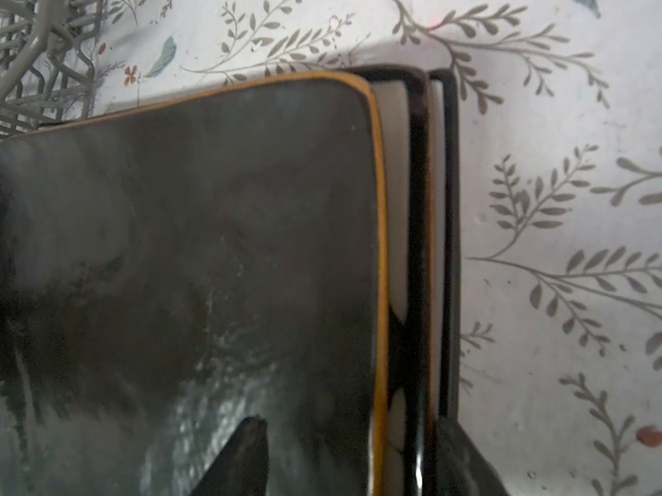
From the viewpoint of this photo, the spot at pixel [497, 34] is 12.9 centimetres away.
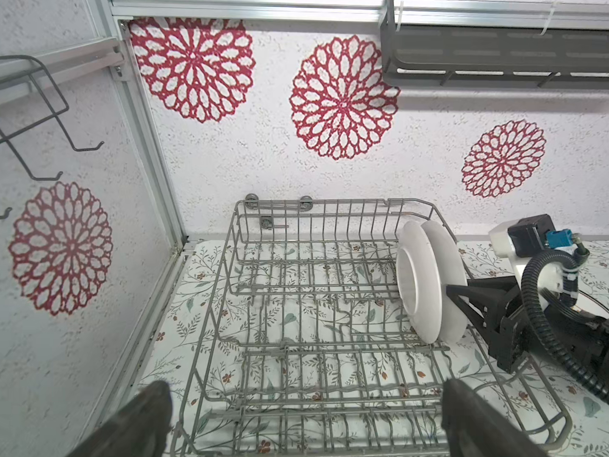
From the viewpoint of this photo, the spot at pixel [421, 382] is 42.0 centimetres away.
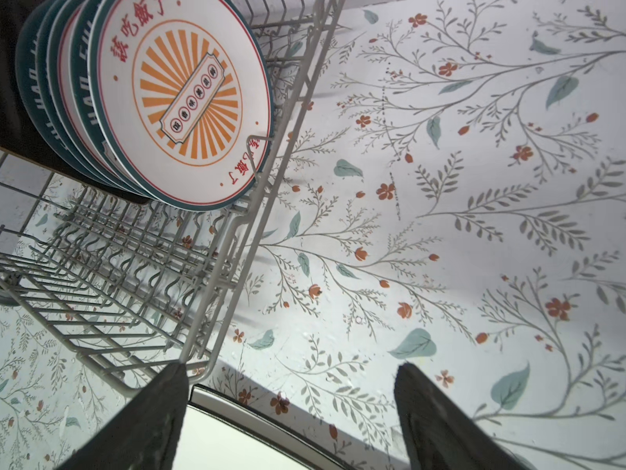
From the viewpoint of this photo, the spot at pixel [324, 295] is 24.3 centimetres away.
